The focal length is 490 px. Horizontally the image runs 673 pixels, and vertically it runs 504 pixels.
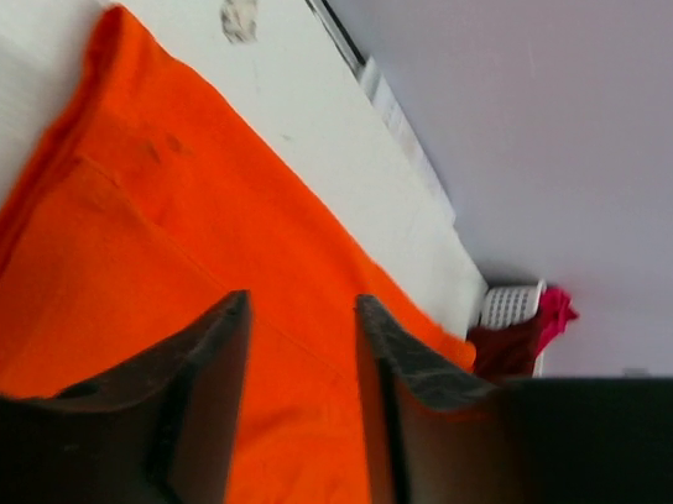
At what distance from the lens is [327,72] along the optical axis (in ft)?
1.047

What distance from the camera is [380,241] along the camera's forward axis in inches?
16.59

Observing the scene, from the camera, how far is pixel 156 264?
7.82 inches

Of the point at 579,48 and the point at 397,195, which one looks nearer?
the point at 579,48

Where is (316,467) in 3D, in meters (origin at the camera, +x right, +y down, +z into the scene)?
(-0.015, 0.153, 0.344)

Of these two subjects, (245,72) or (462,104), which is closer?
(245,72)

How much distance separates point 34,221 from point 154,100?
0.067 meters

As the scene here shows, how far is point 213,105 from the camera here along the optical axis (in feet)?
0.708

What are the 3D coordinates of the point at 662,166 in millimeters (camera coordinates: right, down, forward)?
(297, -78, 448)

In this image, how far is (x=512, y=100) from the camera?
0.415 meters

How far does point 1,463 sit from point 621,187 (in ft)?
1.863

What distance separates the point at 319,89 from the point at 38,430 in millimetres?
296

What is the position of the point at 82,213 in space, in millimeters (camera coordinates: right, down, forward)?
(-89, -14, 165)

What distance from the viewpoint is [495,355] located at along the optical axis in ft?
2.400

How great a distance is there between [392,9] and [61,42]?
24.9cm

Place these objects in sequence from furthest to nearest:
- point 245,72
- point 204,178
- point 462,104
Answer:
point 462,104 → point 245,72 → point 204,178

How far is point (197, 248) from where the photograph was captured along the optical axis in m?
0.220

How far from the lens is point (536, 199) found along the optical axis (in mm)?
581

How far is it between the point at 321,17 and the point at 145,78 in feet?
0.669

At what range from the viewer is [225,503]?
0.846 ft

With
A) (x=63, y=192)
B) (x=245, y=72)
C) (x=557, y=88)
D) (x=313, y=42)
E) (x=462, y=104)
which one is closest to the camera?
(x=63, y=192)

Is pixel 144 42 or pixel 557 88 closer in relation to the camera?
pixel 144 42

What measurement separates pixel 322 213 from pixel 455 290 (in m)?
0.394
